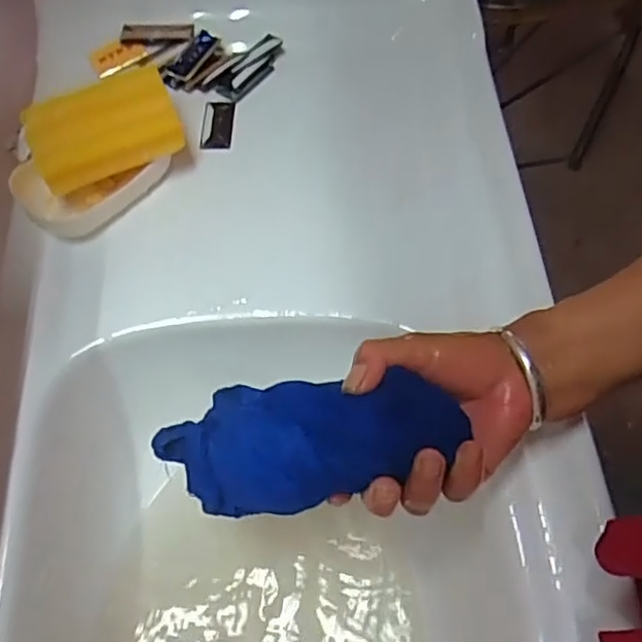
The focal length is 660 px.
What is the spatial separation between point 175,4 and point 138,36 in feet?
0.15

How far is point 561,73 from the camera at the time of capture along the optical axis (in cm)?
145.3

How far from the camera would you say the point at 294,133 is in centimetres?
60.6

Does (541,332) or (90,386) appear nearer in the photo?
(541,332)

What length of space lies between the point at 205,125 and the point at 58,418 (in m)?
0.27

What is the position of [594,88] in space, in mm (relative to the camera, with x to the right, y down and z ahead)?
(625, -531, 1504)

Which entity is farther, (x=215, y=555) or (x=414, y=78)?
(x=414, y=78)

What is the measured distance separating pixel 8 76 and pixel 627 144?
4.971 feet

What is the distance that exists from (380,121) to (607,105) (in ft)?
3.92

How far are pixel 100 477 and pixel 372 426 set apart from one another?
0.25 meters

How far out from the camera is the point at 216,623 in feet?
1.53

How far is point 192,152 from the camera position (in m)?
0.54

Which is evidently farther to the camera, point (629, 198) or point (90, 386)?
point (629, 198)

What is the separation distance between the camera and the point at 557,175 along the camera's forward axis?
1.71m

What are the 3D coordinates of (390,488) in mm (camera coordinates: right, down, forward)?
(35, 84, 331)

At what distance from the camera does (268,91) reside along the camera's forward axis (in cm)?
59.4

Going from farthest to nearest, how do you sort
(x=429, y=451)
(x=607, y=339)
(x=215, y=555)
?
1. (x=215, y=555)
2. (x=607, y=339)
3. (x=429, y=451)

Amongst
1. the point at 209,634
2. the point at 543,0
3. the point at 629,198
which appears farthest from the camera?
the point at 629,198

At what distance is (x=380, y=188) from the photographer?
597 mm

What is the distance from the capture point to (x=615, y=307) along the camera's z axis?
1.182 feet

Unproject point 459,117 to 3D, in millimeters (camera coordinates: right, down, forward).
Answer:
(117, -172, 556)

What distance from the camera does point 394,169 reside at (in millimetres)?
585

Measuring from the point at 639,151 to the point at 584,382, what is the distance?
1538mm
